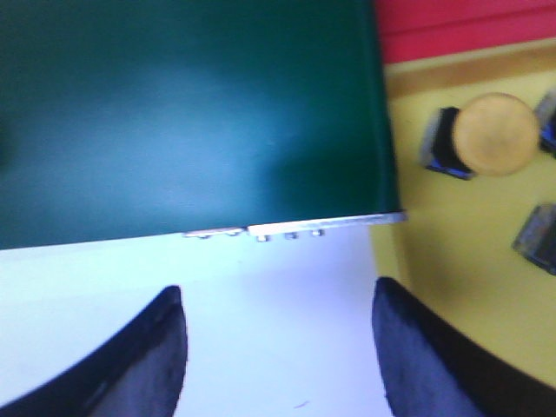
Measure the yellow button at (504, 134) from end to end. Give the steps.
Real size ≈ 3.8 cm
Edge pixels: (453, 134), (539, 134)
Size in pixels = 539 - 453 = 86 px
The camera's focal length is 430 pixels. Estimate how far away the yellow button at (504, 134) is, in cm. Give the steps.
Distance = focal length · real size / size in pixels = 430 · 3.8 / 86 = 19.0 cm
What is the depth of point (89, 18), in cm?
21.3
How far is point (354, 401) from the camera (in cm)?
29.0
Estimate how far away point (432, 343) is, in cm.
8.1
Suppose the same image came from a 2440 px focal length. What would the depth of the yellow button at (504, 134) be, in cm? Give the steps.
Distance = focal length · real size / size in pixels = 2440 · 3.8 / 86 = 107.8 cm
